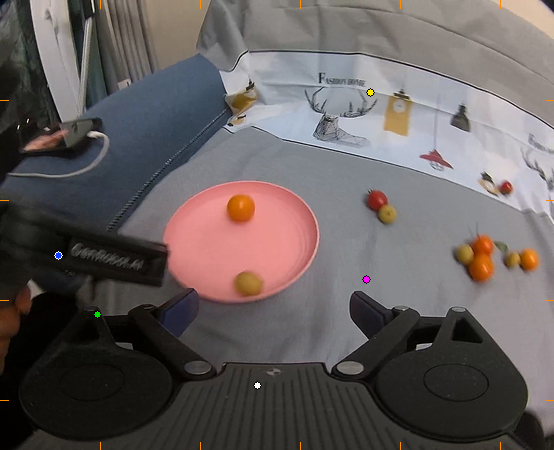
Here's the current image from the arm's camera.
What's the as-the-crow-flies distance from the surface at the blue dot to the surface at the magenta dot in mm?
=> 300 millimeters.
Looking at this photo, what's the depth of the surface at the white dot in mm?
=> 51 millimeters.
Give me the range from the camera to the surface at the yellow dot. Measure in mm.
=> 513 millimeters.
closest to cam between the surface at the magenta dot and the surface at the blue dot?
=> The surface at the blue dot.
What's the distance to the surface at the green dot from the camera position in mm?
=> 76 millimeters.
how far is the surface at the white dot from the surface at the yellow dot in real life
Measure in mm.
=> 628 millimeters.
